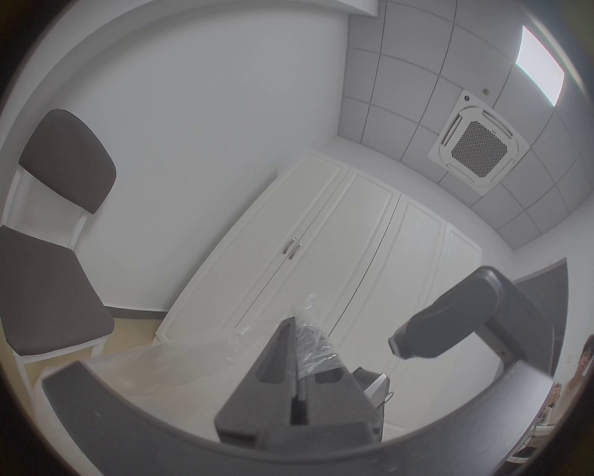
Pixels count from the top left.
### From this vantage point, how far off is the surface at <273, 104>?
[A] 88.3cm
[B] 25.1cm
[C] 13.4cm
[D] 47.1cm
A

### 200cm — is the surface at <284, 175> closer than that to the camera?
[A] Yes
[B] No
A

### i need the depth for the surface at <352, 268>
[A] 80.0cm
[B] 348.7cm
[C] 38.3cm
[D] 167.0cm
A

### How far back from the lens is the surface at <339, 183>?
[A] 332.1cm
[B] 183.6cm
[C] 101.6cm
C

### From the camera's point of view, is the surface at <229, 280> or the surface at <380, 111> farther away?
[A] the surface at <229, 280>
[B] the surface at <380, 111>
B

### Find the depth of the surface at <444, 224>.
[A] 28.7cm
[B] 84.2cm
[C] 49.2cm
B

